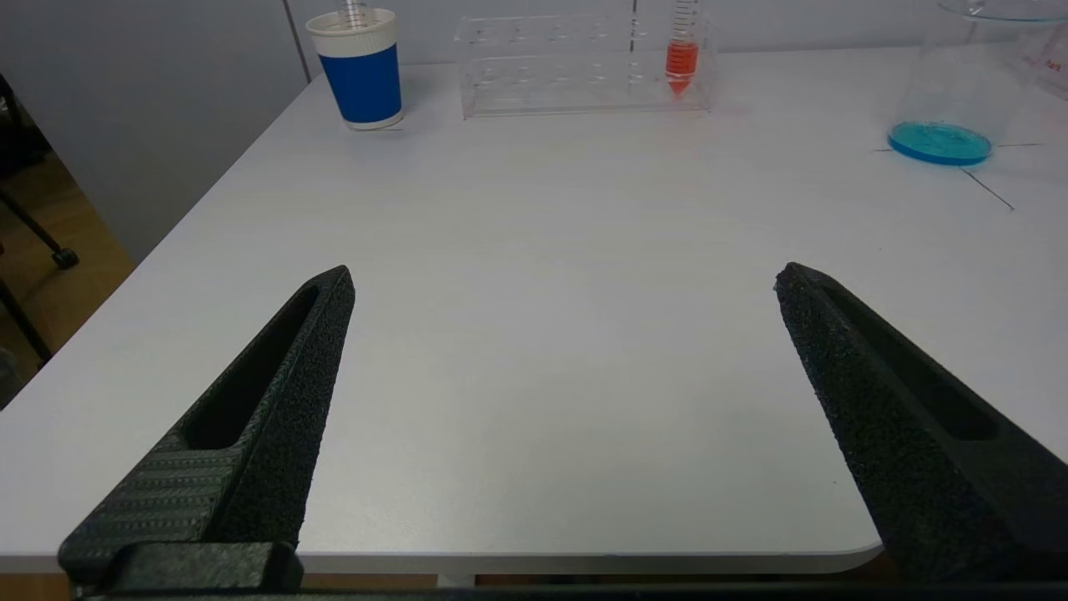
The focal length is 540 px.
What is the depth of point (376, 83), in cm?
49.8
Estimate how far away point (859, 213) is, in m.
0.376
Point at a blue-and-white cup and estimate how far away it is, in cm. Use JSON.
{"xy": [360, 67], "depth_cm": 48.2}
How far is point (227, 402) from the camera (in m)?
0.083
